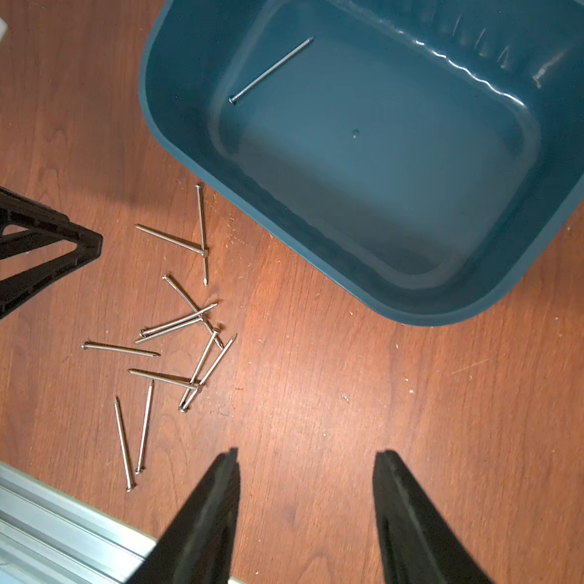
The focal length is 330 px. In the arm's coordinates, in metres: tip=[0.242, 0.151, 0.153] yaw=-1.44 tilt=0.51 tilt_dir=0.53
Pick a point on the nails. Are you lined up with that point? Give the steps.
Nails: pixel (181, 326)
Where the gripper would land: (357, 365)
Offset right in the picture ≈ -0.139 m
Offset up in the picture ≈ 0.022 m
Picture right, in the arm's axes = (cos(yaw), sin(yaw)) = (cos(-1.44), sin(-1.44)) = (0.130, -0.991)
Picture up, in the arm's axes = (-sin(yaw), cos(yaw)) = (0.991, 0.130)
Move = offset right × picture right + offset up × picture up = -0.139 × (0.130, -0.991) + 0.022 × (0.991, 0.130) = (0.004, 0.141) m
Goal = tip + move = (0.242, 0.151) + (0.004, 0.141) = (0.246, 0.292) m
Length of the move = √(0.004² + 0.141²) = 0.141 m
Lined up (within 0.02 m)? 0.141 ≥ 0.02, so no
